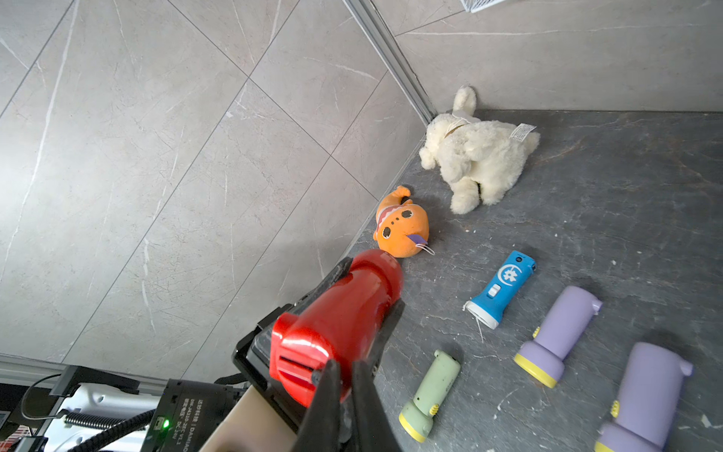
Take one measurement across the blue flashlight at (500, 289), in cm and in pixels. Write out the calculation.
Real span ~ 11.9 cm
Opposite edges: (477, 319), (528, 255)
Span in the image = sqrt((528 - 477)**2 + (319 - 255)**2) = 82 px
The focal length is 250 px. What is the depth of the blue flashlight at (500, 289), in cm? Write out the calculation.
Distance = focal length * real span / span in the image = 250 * 11.9 / 82 = 36.3 cm
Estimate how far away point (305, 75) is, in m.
0.590
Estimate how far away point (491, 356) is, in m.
0.380
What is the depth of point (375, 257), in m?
0.184
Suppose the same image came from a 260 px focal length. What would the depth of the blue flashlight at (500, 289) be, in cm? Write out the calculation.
Distance = focal length * real span / span in the image = 260 * 11.9 / 82 = 37.7 cm
